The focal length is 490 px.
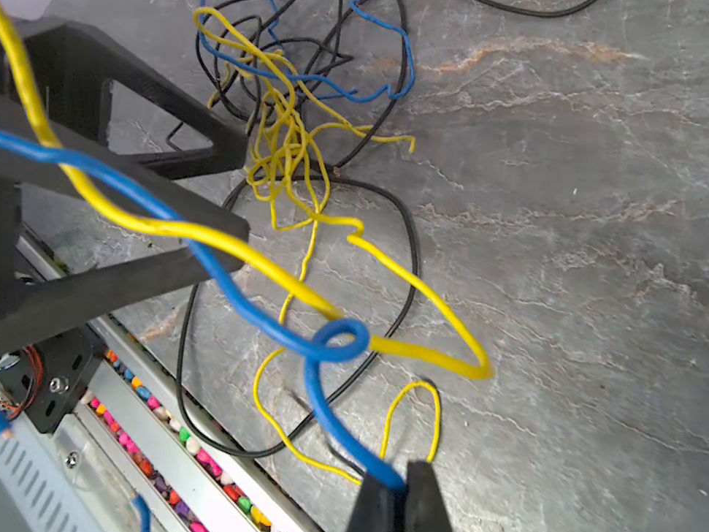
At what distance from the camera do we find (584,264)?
0.809 ft

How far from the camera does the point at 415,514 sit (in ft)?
0.267

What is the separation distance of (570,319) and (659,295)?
0.043 metres

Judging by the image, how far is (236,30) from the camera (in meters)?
0.391

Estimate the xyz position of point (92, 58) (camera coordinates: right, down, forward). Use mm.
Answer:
(-105, -80, 201)

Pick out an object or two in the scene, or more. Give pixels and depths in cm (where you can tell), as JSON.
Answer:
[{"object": "yellow cable", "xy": [157, 226]}, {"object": "black cable", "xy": [546, 14]}, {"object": "blue cable", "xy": [315, 395]}, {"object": "knot", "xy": [287, 123], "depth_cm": 35.4}]

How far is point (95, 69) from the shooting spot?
0.667ft

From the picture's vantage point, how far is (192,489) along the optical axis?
0.332 m

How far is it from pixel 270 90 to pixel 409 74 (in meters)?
0.110

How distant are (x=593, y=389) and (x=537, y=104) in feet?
0.493

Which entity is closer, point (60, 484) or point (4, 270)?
point (4, 270)

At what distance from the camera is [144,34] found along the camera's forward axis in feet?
1.510

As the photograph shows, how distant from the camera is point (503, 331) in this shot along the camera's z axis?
26.0 cm

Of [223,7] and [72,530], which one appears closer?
[72,530]

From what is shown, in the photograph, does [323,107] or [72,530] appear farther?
[72,530]

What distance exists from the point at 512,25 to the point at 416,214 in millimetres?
129

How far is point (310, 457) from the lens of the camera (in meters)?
0.295

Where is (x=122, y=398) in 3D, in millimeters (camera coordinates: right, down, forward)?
(-162, 85, 374)
